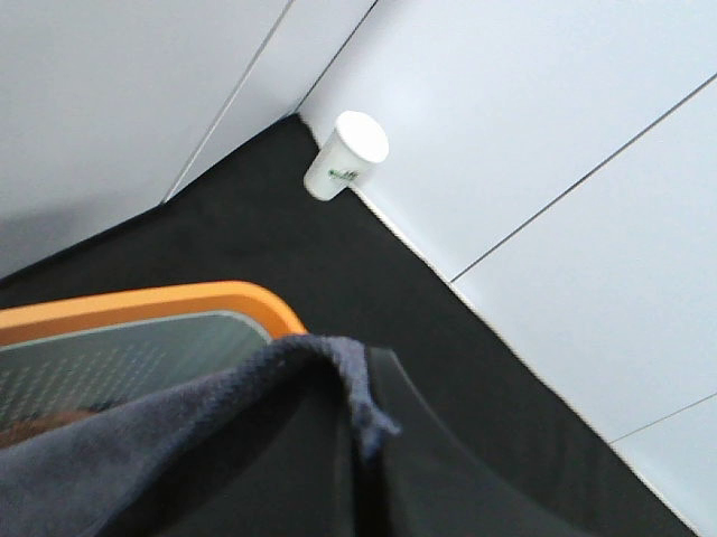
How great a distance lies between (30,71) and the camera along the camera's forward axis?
0.29 m

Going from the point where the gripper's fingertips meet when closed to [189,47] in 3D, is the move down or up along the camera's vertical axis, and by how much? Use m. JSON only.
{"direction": "up", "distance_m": 0.169}

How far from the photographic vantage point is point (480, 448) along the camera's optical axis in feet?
2.46

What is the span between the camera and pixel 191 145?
54.1 centimetres

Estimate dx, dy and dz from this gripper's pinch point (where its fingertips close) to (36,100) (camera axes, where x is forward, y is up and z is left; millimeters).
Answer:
(190, 112, 178)

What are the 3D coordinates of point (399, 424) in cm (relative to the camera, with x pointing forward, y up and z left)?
(8.5, -2.8, -0.7)

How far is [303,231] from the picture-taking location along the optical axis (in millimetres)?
782

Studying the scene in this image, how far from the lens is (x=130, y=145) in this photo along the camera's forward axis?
1.448 feet

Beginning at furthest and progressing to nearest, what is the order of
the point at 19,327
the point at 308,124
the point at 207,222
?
1. the point at 308,124
2. the point at 207,222
3. the point at 19,327

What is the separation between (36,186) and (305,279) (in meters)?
0.38

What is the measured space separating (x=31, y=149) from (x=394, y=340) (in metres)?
0.53

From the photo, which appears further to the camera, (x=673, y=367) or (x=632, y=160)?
(x=673, y=367)

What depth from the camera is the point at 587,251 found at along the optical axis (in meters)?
0.86

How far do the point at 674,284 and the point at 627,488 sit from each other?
356 mm

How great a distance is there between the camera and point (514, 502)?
65mm

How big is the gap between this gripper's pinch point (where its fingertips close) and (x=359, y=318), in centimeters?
63.2

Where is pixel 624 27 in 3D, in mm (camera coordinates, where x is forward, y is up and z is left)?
(724, 281, -348)

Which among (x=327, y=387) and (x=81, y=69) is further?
(x=81, y=69)

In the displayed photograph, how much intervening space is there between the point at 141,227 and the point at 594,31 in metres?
0.62

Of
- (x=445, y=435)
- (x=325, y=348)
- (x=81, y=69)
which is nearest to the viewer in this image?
(x=445, y=435)

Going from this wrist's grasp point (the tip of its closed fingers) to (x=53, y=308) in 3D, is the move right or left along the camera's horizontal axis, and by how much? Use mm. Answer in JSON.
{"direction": "left", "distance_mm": 161}

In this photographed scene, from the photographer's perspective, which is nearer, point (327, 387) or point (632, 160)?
point (327, 387)

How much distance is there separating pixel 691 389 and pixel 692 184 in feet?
1.15

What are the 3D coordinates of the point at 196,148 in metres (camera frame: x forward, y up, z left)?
(0.554, 0.096, 0.160)

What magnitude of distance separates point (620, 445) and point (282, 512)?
1094mm

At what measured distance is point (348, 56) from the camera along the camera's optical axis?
2.865ft

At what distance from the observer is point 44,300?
482 millimetres
